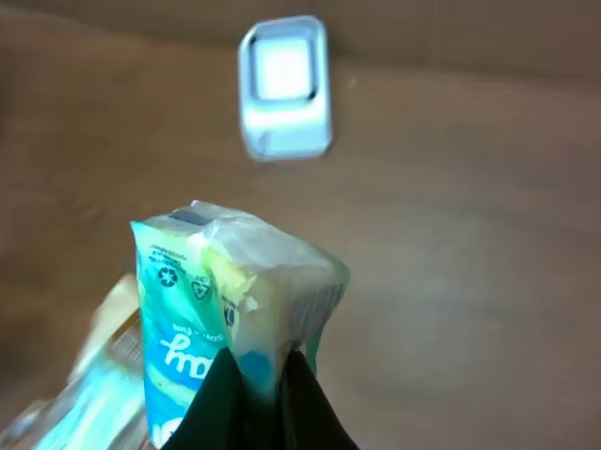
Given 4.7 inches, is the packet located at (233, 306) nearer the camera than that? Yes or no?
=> Yes
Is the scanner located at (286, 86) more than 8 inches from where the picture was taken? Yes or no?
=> Yes
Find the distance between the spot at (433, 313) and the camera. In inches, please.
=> 16.2
